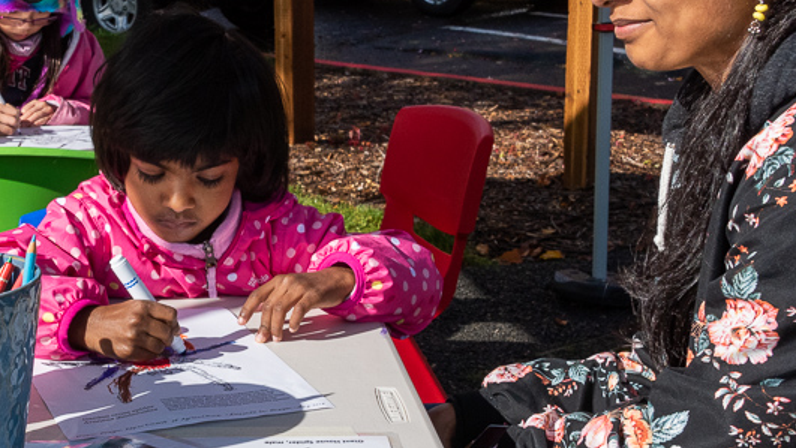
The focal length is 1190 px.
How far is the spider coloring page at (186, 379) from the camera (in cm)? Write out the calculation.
Endpoints: (33, 379), (331, 406)
Actual size: about 38.9 cm
Size in the image = sqrt((331 - 33)^2 + (406 - 379)^2) = 299 px
Depth = focal length * actual size / size in the image = 1190 * 38.9 / 299 = 154.8 cm
